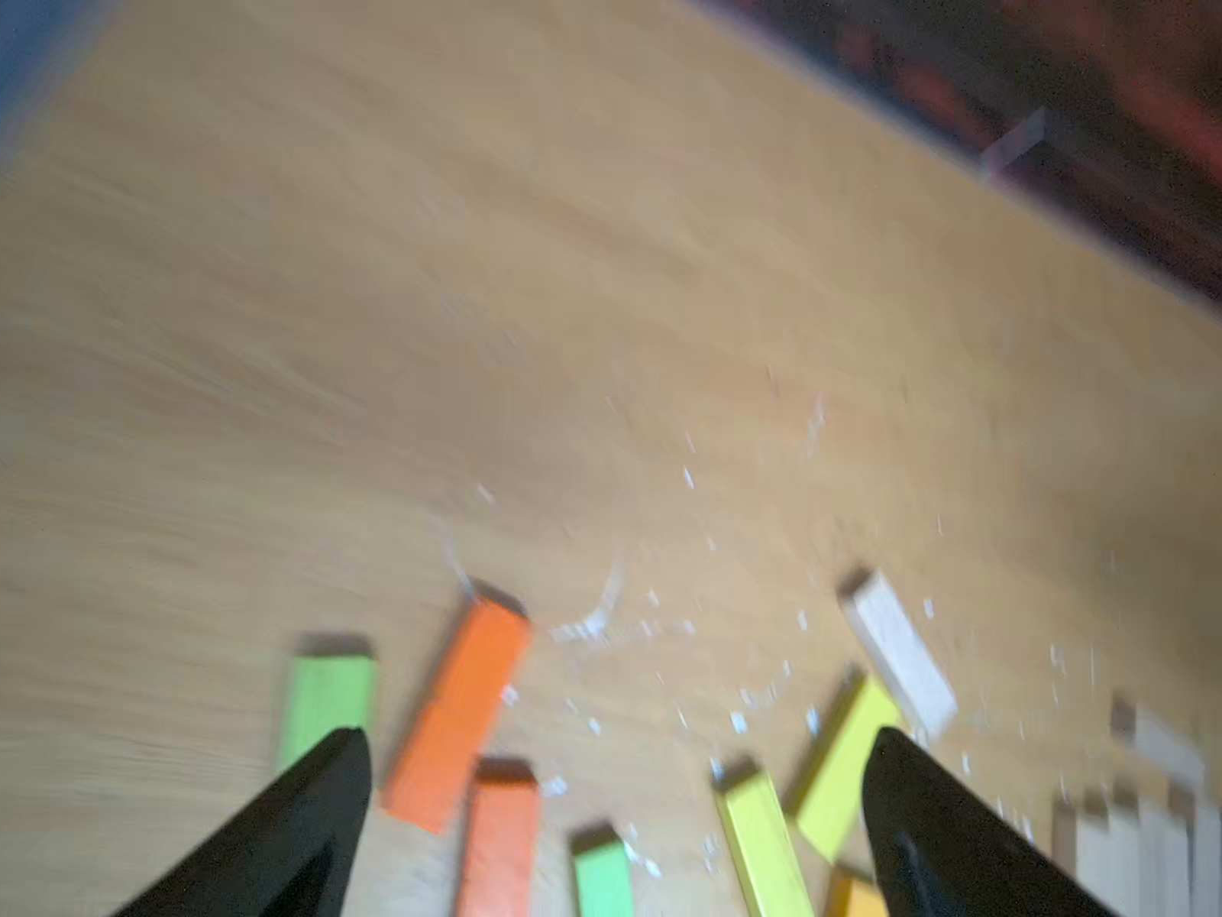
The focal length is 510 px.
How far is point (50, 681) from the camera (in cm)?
19.9
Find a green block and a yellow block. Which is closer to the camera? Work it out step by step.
Green block: pixel (330, 701), depth: about 21.9 cm
Yellow block: pixel (758, 835), depth: about 26.3 cm
Depths: 21.9 < 26.3
Closer to the camera: green block
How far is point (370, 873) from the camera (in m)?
0.221
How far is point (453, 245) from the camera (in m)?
0.293
